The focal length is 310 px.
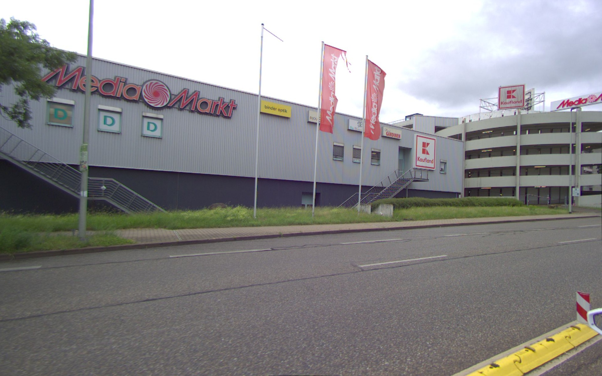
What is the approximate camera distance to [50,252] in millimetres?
8282

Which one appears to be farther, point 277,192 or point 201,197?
point 277,192

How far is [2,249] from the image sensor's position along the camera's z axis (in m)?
7.85

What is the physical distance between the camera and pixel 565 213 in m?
26.7

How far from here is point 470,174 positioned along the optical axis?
5321 centimetres

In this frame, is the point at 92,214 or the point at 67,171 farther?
the point at 67,171

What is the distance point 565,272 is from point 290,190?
23733 mm

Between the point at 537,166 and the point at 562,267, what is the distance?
51.9 m

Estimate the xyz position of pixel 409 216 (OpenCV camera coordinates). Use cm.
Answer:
(723, 168, 2103)

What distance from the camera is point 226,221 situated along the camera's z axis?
14.3m

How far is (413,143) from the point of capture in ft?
124

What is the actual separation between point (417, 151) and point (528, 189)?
2375cm

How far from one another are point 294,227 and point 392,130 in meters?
25.4

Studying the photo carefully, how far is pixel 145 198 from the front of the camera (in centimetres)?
2002

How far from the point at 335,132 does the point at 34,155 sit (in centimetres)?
2375

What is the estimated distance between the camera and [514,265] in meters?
6.64

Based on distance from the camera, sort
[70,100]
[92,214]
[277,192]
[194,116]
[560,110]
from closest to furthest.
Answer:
[92,214]
[70,100]
[194,116]
[277,192]
[560,110]

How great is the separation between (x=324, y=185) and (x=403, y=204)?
8.66 meters

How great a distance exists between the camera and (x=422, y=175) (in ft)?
128

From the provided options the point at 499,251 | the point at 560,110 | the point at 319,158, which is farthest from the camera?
the point at 560,110

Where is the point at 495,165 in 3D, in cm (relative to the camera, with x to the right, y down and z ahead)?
(3056, -377, 4896)

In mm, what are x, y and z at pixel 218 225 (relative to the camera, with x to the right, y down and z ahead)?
(-3794, 1509, 13721)

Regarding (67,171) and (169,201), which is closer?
(67,171)
